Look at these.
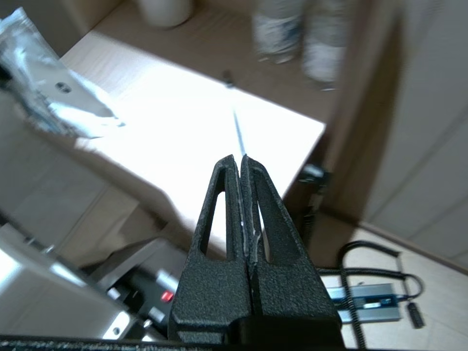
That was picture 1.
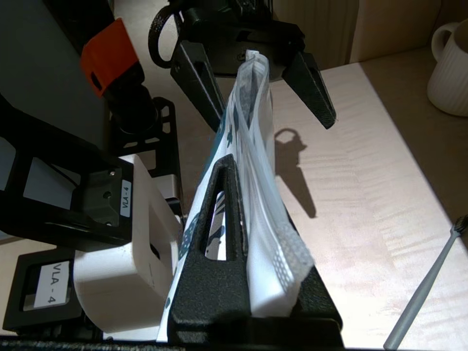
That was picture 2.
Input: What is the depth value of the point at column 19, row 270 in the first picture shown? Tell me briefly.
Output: Around 23.9 cm.
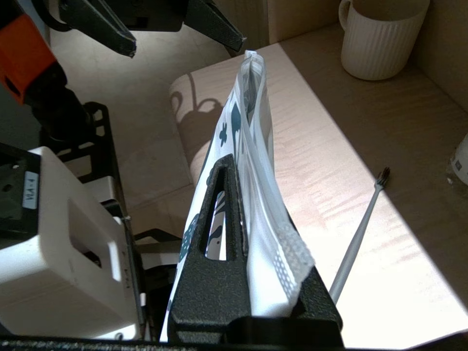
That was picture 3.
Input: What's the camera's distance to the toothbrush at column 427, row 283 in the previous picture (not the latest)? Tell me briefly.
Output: About 34.5 cm from the camera.
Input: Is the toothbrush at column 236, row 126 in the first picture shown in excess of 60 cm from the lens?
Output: no
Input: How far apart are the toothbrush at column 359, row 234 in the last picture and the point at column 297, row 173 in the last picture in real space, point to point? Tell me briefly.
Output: Looks like 10.0 cm.
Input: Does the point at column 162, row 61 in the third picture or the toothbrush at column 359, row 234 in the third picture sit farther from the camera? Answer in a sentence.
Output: The point at column 162, row 61 in the third picture is the farther one.
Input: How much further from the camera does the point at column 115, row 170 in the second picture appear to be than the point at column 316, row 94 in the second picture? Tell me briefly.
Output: 5.0 cm, approximately.
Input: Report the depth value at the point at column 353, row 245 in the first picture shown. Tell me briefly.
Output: 123.4 cm, roughly.
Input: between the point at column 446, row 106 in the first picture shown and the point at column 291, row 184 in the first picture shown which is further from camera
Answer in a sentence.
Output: The point at column 446, row 106 in the first picture shown is more distant.
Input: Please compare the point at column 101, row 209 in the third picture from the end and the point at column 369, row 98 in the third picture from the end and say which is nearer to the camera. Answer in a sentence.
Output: The point at column 369, row 98 in the third picture from the end is closer.
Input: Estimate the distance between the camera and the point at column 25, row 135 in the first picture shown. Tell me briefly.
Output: Around 142.6 cm.
